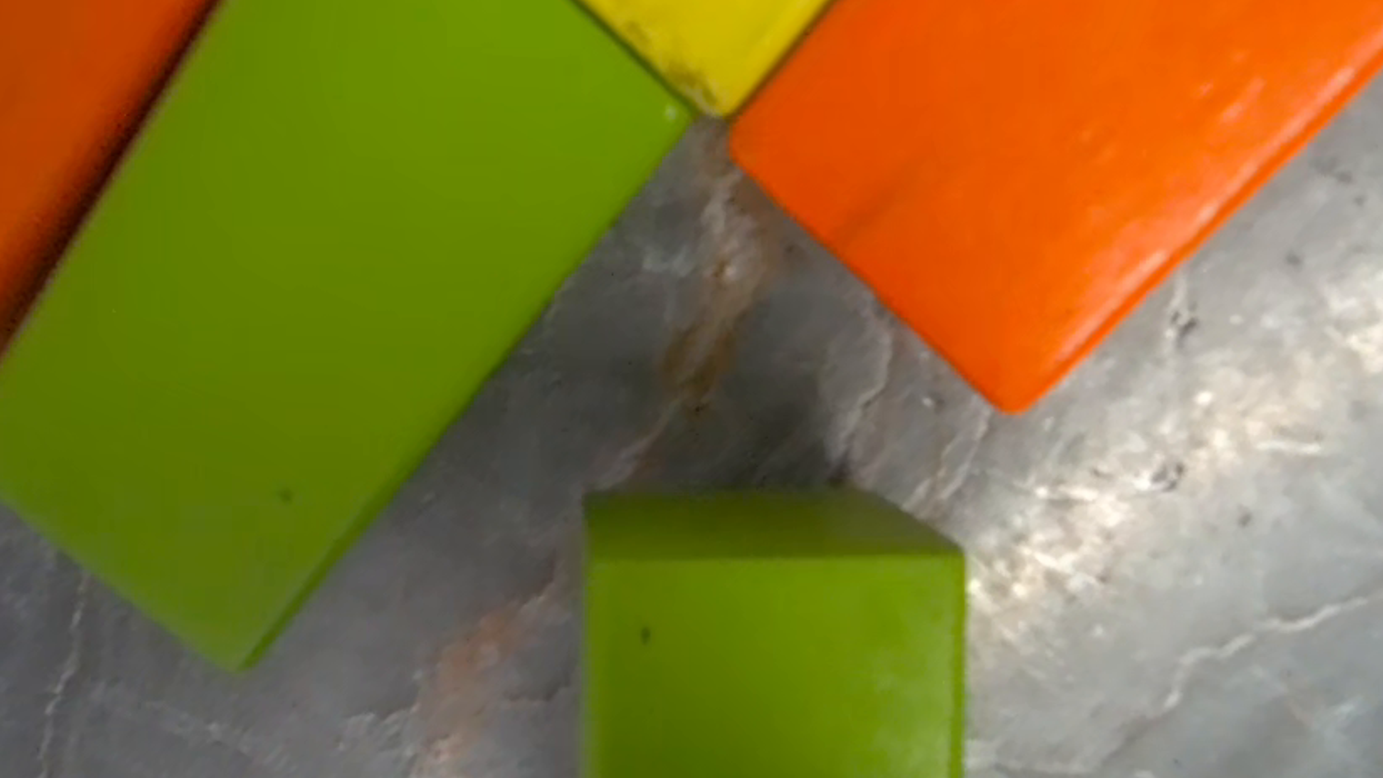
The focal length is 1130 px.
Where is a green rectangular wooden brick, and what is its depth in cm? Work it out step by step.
Position in the image: (397, 143)
Opposite edges: (147, 121), (482, 381)
Apparent size = √((482 - 147)² + (381 - 121)²) = 424 px
Real size ≈ 2.9 cm
Depth = focal length · real size / apparent size = 1130 · 2.9 / 424 = 7.7 cm
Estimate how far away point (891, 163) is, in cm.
7.8
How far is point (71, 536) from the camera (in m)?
0.093
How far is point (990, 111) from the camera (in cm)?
7.7
